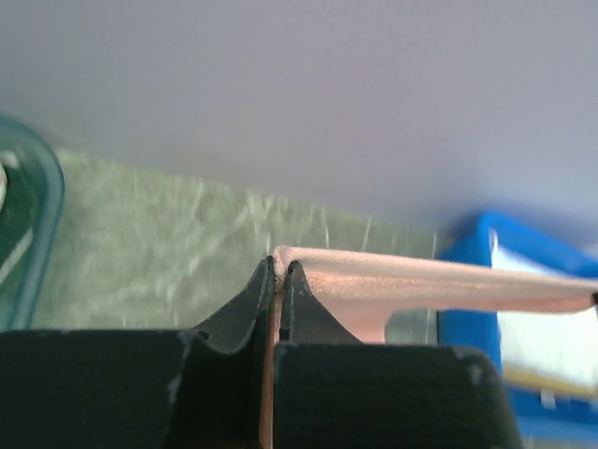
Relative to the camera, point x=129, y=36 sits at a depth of 28.1 cm.
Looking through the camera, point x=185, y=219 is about 47.1 cm away.
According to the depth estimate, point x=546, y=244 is 63.5 cm from the camera.
